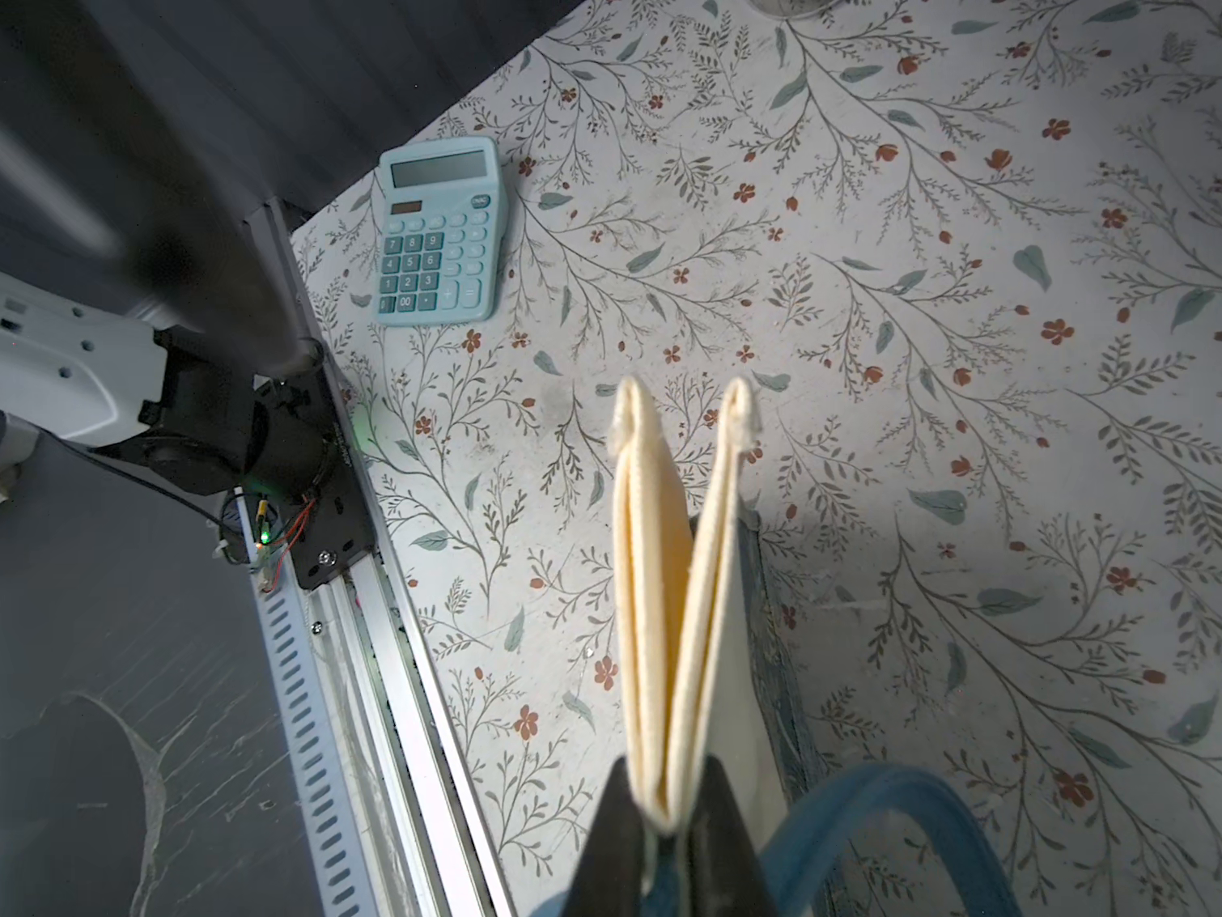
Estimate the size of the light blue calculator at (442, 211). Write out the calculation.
True span ≈ 14.9 cm
Edge pixels: (440, 324), (444, 140)
Span in the image = √((444 - 440)² + (324 - 140)²) = 184 px
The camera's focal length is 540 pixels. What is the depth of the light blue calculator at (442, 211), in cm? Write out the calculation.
Depth = focal length × true span / span in the image = 540 × 14.9 / 184 = 43.7 cm
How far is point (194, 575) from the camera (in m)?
0.48
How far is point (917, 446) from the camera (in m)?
0.34
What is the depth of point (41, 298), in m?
0.28
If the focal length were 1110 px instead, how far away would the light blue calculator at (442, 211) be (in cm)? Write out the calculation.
Depth = focal length × true span / span in the image = 1110 × 14.9 / 184 = 89.9 cm
